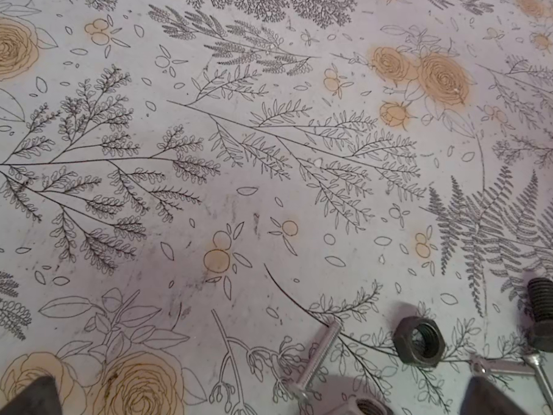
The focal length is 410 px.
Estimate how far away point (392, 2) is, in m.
0.313
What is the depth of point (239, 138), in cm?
23.3
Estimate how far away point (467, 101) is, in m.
0.287
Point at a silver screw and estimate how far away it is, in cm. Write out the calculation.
Pixel: (298, 386)
Opposite edges: (294, 395), (330, 320)
Size in the image = √((330 - 294)² + (395 - 320)²) = 83 px
True size ≈ 3.7 cm
Depth = focal length · true size / size in the image = 410 · 3.7 / 83 = 18.3 cm
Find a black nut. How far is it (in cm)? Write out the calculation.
Pixel: (420, 343)
Opposite edges: (392, 338), (445, 345)
Size in the image = √((445 - 392)² + (345 - 338)²) = 53 px
True size ≈ 2.5 cm
Depth = focal length · true size / size in the image = 410 · 2.5 / 53 = 19.3 cm
